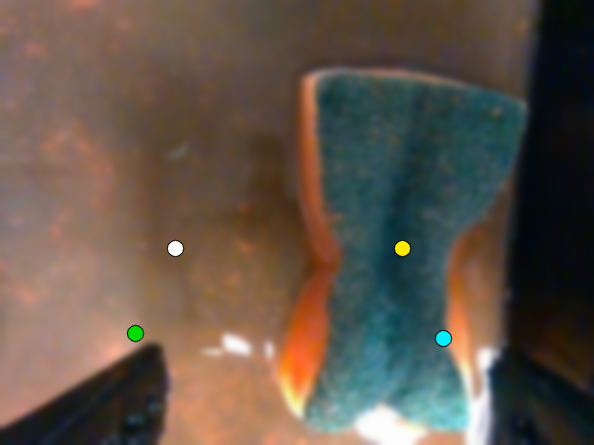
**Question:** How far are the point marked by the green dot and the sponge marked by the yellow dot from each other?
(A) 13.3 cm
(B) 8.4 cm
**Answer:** (B) 8.4 cm

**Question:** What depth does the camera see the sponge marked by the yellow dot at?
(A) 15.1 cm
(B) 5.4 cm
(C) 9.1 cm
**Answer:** (C) 9.1 cm

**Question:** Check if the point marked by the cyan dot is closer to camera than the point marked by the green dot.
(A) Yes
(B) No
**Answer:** (A) Yes

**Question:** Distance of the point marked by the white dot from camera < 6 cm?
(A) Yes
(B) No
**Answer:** (B) No

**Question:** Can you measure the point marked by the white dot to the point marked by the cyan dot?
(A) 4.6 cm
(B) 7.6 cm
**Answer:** (B) 7.6 cm

